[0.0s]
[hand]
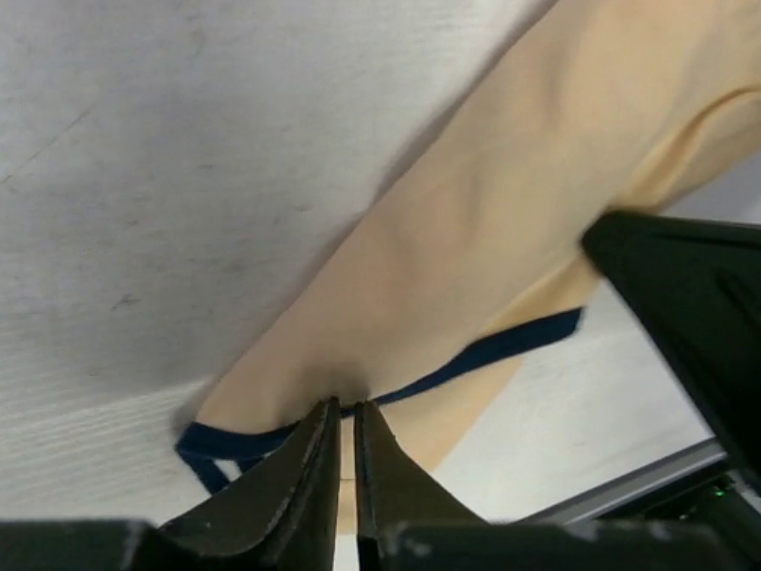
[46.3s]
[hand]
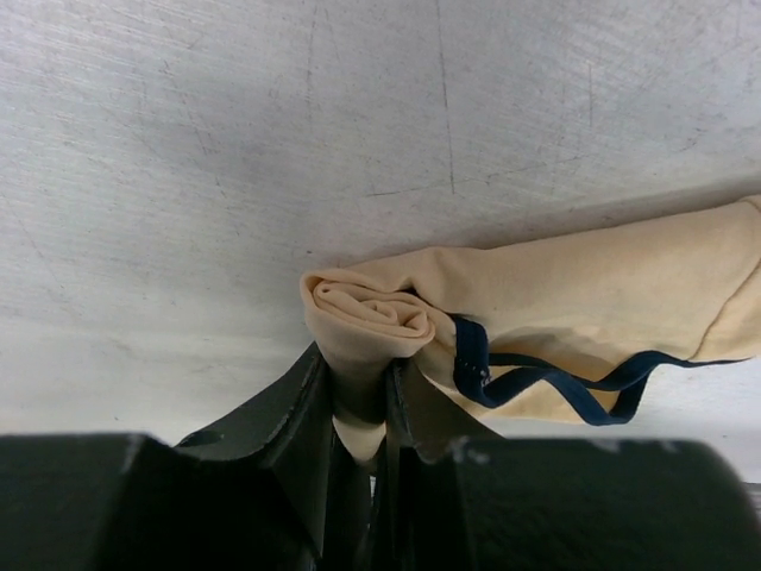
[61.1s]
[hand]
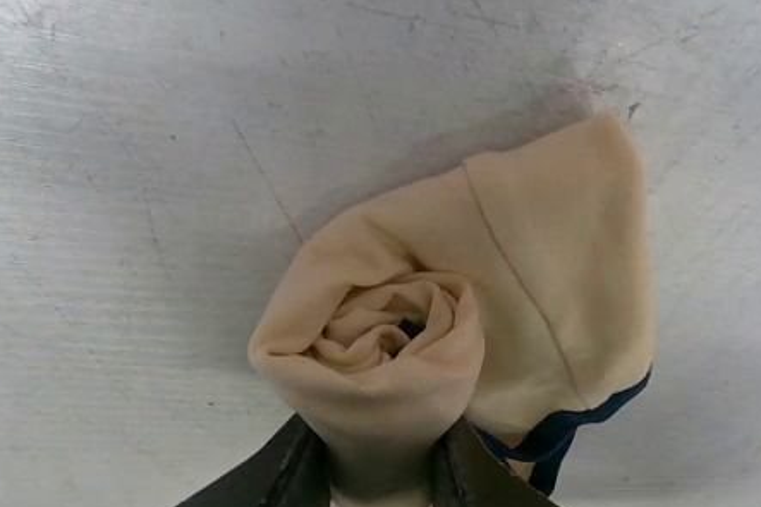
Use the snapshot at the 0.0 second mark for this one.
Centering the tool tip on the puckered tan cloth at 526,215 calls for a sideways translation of 0.045 meters to the right.
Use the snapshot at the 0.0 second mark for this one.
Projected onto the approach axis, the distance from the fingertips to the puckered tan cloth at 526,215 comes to 0.042 meters.
